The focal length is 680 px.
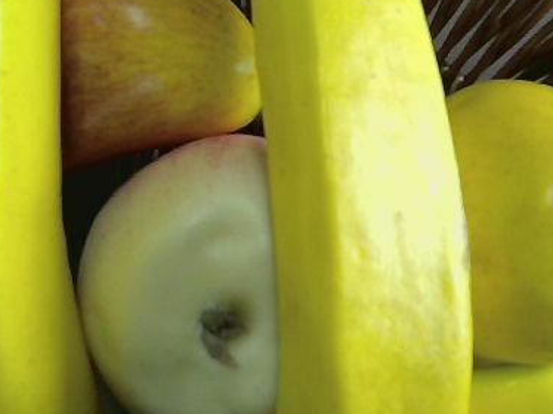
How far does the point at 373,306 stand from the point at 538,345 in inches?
2.12

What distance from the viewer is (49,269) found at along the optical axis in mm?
148

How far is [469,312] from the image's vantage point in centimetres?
13.6

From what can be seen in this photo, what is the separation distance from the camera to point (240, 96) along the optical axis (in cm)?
18.2

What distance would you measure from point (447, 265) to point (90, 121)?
0.313 ft

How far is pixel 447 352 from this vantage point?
13.2 centimetres

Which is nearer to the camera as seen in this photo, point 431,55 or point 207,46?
point 431,55

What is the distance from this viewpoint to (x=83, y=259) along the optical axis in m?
0.170

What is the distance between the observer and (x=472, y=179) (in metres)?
0.153

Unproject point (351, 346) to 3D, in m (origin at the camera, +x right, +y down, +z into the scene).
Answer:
(0.014, 0.026, 0.126)

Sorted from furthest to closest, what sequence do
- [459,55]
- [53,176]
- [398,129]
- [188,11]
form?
[459,55] > [188,11] > [53,176] > [398,129]

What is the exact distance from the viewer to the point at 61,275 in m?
0.154

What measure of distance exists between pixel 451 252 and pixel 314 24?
0.051 m

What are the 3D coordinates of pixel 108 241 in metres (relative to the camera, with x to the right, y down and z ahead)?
(-0.040, 0.008, 0.164)

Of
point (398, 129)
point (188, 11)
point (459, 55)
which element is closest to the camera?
point (398, 129)

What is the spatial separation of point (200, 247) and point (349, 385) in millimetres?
49

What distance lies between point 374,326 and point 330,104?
4.2 centimetres

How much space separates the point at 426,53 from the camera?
5.30 inches

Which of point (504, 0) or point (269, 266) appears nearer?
point (269, 266)

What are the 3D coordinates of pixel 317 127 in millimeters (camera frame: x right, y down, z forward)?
(8, -15, 128)

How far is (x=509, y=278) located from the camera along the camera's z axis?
15.0 centimetres

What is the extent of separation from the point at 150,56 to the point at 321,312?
0.265 ft
